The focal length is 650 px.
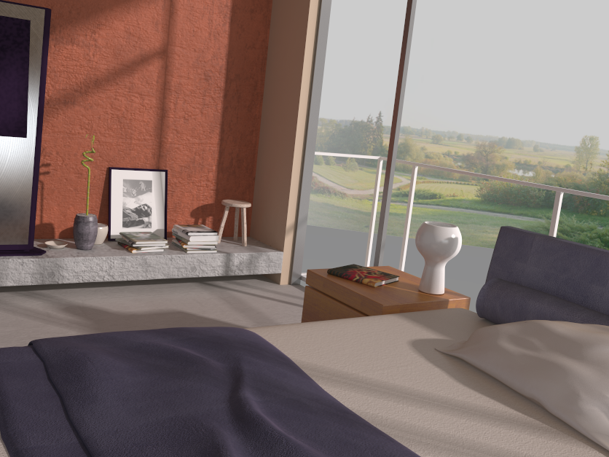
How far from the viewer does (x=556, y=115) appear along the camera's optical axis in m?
20.8

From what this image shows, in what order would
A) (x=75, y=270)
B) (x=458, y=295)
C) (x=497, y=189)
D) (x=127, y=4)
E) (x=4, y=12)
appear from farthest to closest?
(x=497, y=189)
(x=127, y=4)
(x=75, y=270)
(x=4, y=12)
(x=458, y=295)

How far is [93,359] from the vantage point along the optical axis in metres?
1.80

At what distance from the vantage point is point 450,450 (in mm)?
1635

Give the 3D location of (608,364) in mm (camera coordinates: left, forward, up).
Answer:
(-900, 1929, -403)

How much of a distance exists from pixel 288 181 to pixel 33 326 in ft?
7.20

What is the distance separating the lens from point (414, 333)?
2526 millimetres

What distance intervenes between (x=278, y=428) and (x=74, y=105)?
3.72 metres

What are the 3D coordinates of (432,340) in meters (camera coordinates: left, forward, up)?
(-0.48, 2.46, -0.42)

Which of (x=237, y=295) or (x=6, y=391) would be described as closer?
(x=6, y=391)

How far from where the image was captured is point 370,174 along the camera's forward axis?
2183 centimetres

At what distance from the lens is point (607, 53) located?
66.8ft

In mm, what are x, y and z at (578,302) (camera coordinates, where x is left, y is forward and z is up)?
(-1096, 2597, -293)

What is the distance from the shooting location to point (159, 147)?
5031 mm

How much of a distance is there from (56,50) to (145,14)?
710 millimetres

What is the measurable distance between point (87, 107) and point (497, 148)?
18407 mm

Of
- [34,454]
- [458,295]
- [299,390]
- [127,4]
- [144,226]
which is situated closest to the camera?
[34,454]

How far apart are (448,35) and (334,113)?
443cm

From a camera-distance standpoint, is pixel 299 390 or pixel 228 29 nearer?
pixel 299 390

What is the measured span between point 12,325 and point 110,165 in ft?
5.12

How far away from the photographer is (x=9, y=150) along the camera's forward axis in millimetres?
4044

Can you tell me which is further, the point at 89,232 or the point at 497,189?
the point at 497,189

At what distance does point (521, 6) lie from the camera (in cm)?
2042
